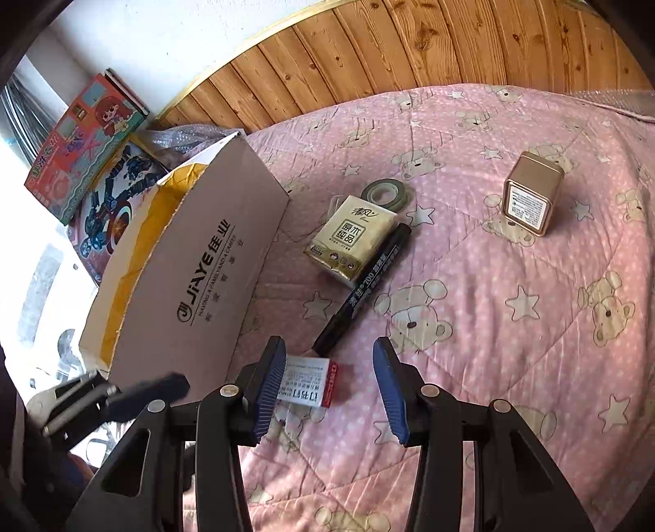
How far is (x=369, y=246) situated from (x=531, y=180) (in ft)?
0.494

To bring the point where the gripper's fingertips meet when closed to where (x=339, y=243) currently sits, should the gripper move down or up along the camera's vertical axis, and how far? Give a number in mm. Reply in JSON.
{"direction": "up", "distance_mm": 65}

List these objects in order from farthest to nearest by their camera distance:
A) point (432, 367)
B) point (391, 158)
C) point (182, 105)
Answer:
point (182, 105), point (391, 158), point (432, 367)

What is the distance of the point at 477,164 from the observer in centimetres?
22.1

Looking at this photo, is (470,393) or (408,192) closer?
(470,393)

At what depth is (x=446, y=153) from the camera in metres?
0.248

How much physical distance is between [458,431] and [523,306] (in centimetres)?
13.9

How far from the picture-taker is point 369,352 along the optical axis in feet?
0.603

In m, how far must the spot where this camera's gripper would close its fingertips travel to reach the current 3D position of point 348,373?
0.067

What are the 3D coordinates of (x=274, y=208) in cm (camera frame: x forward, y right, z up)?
(29.9, -6.5, 8.5)

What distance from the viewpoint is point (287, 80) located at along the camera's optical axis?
1.378ft

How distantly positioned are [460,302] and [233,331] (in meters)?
0.221

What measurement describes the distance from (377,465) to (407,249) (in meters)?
0.177

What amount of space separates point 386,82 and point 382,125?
5.96 inches

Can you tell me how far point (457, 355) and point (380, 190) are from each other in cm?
18.4

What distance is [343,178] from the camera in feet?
0.991

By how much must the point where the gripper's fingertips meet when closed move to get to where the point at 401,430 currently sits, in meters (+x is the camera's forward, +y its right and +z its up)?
(-0.062, 0.023, -0.012)

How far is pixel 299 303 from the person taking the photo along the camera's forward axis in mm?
236

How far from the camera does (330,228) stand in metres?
0.223

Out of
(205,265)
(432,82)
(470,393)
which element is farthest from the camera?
(432,82)

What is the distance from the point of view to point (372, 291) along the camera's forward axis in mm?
206

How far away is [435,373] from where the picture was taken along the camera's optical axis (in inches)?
6.08

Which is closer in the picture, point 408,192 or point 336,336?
point 336,336

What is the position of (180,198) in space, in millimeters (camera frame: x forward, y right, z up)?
(374, -258, 140)

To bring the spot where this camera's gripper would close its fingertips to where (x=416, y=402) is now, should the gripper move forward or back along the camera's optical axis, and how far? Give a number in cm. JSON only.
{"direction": "back", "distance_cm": 5.6}

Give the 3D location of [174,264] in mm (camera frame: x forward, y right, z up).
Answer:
(191, -133, 11)

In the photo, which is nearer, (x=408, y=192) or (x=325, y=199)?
(x=408, y=192)
